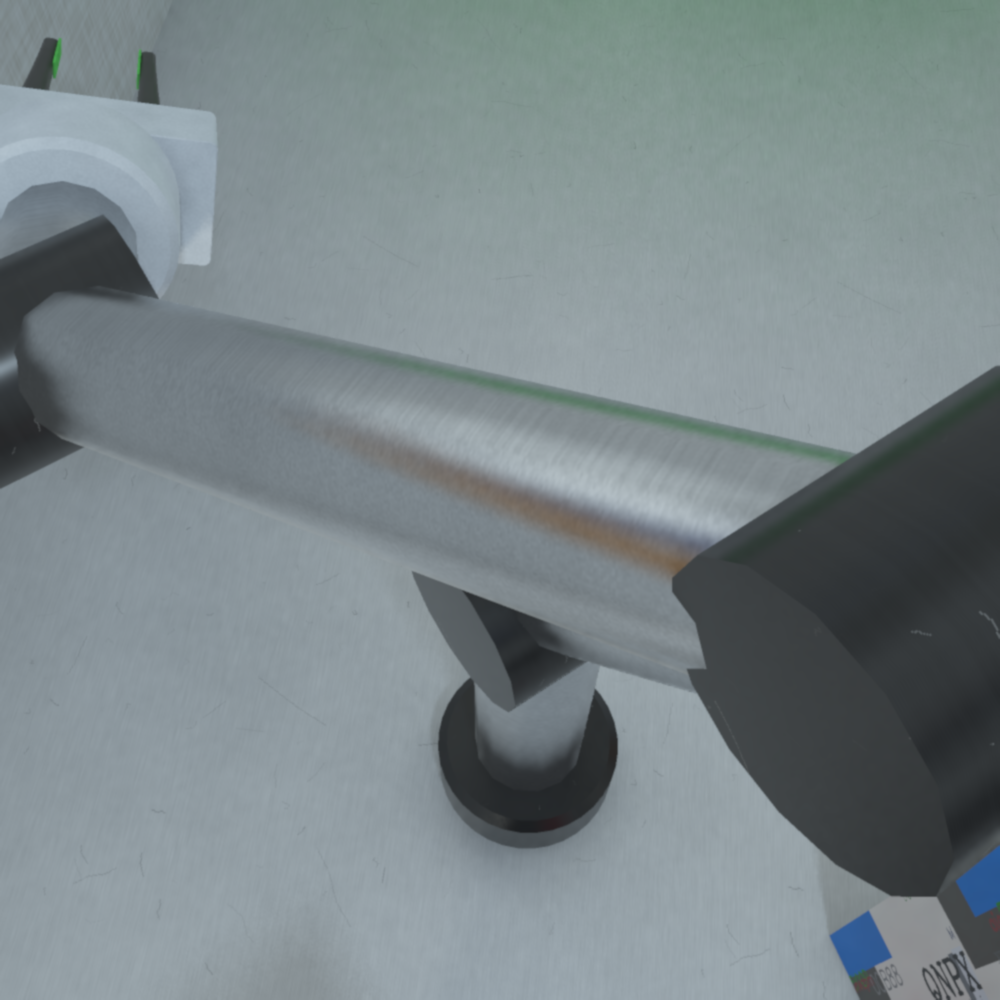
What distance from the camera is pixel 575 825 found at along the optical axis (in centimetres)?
47.4

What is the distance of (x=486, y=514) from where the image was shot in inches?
8.10

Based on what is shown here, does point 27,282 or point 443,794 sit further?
point 443,794

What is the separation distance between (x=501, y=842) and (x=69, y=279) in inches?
11.60

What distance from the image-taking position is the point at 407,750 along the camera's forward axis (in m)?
0.511

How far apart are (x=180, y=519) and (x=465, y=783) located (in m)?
0.208

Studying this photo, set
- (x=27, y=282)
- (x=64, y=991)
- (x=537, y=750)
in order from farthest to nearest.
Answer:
(x=64, y=991) > (x=537, y=750) > (x=27, y=282)

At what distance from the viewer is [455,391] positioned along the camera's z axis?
0.724 ft

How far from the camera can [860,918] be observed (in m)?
0.435

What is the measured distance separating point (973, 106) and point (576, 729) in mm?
538

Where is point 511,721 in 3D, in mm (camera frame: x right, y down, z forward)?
(4, 78, 399)

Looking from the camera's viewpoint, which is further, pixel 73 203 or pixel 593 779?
pixel 593 779

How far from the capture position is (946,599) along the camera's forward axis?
148 mm

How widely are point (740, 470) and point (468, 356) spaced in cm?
45.1

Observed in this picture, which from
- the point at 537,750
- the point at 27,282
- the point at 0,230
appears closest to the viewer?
the point at 27,282

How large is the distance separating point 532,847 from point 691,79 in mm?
508

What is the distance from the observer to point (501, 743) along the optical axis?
42.6 cm

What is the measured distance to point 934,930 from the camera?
376 millimetres

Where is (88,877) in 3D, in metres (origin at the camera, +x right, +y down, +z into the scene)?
(-0.175, 0.161, 0.481)

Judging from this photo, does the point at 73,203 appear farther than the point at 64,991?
No

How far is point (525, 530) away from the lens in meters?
0.201

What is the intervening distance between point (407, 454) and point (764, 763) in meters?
0.087

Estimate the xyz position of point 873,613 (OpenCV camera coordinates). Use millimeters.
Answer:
(48, 15, 146)
